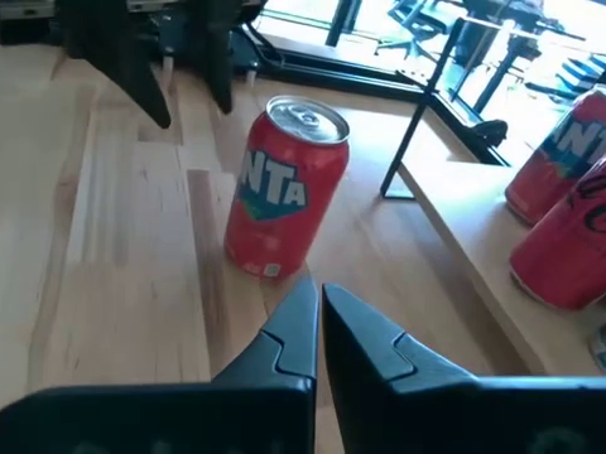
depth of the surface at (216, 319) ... 27.4 cm
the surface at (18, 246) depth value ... 26.7 cm
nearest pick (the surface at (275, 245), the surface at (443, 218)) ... The surface at (275, 245)
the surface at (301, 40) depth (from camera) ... 69.4 cm
